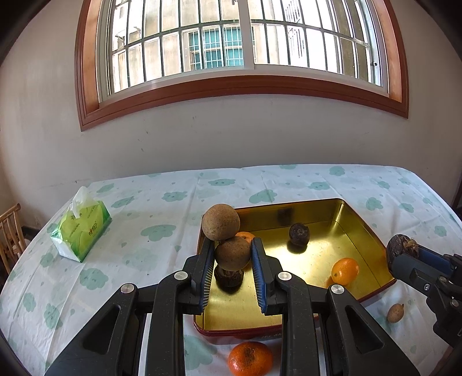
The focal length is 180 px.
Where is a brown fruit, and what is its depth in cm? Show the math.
Location: (220, 221)
Edge pixels: (202, 228), (238, 215)
Size in the image = √((238 − 202)² + (228 − 215)²) = 38 px
Physical size ≈ 2.5 cm
Depth = focal length × physical size ÷ size in the image = 180 × 2.5 ÷ 38 = 11.8 cm
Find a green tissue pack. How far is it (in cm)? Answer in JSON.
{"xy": [85, 219], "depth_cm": 25.9}
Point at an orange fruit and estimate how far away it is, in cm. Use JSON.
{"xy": [345, 270], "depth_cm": 17.2}
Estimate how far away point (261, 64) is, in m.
0.56
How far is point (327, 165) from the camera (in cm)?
51.8
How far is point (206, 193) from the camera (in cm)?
41.7
